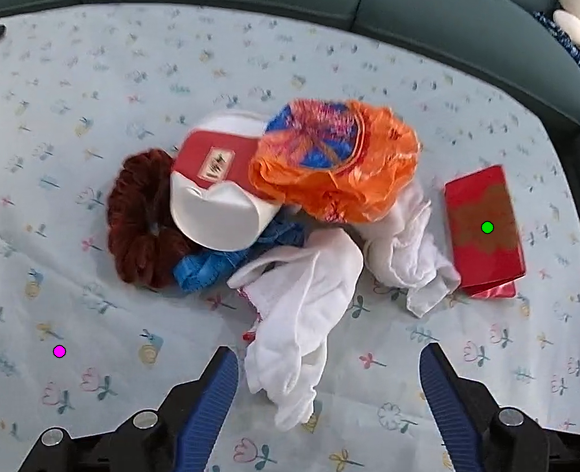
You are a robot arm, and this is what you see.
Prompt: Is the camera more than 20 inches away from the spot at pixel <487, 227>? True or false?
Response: False.

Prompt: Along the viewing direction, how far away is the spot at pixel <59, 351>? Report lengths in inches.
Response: 6.6 inches.

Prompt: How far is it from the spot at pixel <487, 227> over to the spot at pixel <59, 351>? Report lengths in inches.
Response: 11.5 inches.

